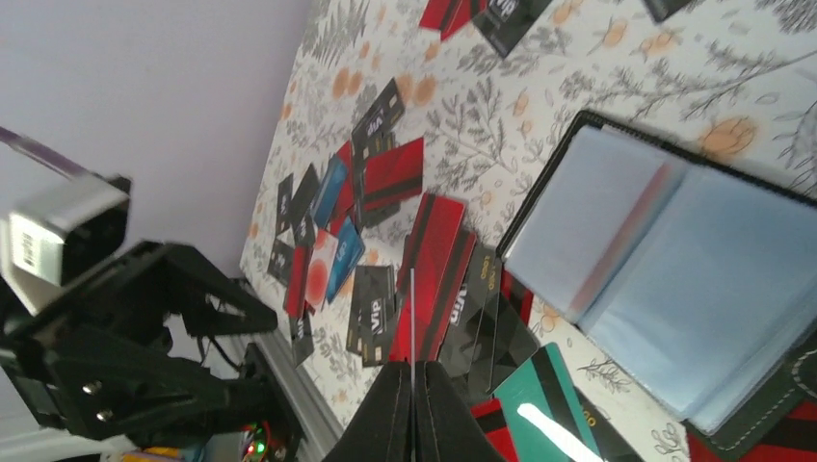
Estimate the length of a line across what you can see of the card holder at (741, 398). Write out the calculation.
Actual span: about 9.8 cm
Edges: (608, 352), (760, 180)
Span in pixels = sqrt((760 - 608)^2 + (352 - 180)^2) = 230 px
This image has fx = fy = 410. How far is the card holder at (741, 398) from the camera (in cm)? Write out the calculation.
Depth = focal length * actual span / span in pixels = 410 * 9.8 / 230 = 17.5 cm
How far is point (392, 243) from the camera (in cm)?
38.0
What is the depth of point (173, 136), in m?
0.644
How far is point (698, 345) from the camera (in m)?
0.172
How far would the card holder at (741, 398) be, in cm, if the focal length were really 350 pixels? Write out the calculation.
Depth = focal length * actual span / span in pixels = 350 * 9.8 / 230 = 14.9 cm
